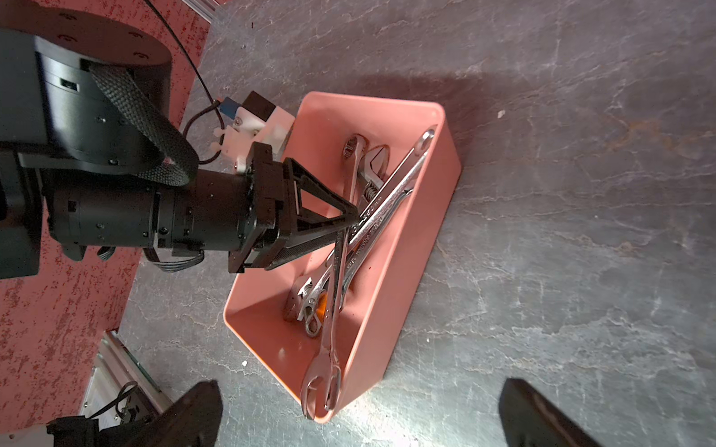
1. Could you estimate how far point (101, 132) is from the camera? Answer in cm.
Maybe 15.3 cm.
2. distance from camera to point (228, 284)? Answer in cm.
That's 45.2 cm.
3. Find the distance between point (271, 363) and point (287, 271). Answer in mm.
My estimate is 106 mm.
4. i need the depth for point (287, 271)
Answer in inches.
Depth: 13.6 in.
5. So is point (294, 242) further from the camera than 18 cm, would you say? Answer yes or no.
Yes.
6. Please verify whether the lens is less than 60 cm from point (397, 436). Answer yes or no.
Yes.
